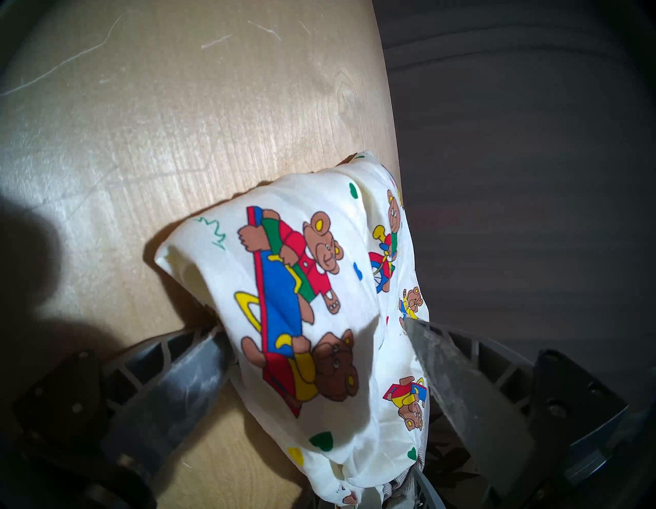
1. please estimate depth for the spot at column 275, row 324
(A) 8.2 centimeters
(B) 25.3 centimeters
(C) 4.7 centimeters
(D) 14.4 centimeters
(A) 8.2 centimeters
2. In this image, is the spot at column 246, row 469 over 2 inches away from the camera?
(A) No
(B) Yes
(B) Yes
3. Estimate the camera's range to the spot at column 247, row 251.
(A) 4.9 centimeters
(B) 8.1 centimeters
(B) 8.1 centimeters
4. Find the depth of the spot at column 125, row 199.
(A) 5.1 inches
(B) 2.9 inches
(B) 2.9 inches
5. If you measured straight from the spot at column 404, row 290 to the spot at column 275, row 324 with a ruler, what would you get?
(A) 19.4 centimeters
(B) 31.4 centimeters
(A) 19.4 centimeters
